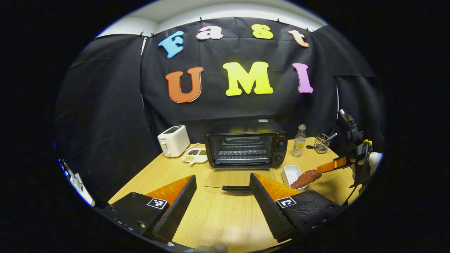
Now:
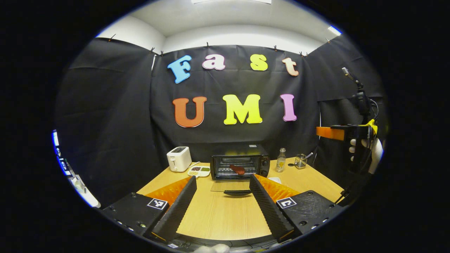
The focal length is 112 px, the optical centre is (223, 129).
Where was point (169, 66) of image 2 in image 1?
[160, 43]
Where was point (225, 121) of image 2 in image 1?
[228, 92]
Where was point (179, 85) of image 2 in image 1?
[171, 60]
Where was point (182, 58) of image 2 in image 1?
[173, 34]
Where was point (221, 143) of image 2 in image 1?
[224, 119]
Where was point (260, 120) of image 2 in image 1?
[270, 90]
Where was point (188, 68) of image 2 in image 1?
[181, 42]
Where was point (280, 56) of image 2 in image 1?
[285, 27]
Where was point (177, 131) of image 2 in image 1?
[171, 109]
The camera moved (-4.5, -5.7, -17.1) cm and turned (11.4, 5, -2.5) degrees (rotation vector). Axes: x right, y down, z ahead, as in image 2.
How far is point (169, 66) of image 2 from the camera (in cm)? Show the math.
Match in image 1: (160, 43)
Lens distortion: too large to triangulate
Depth by eye ≈ 89.6 cm
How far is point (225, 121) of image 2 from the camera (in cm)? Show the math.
Match in image 1: (228, 92)
Lens distortion: too large to triangulate
Depth by eye ≈ 97.6 cm
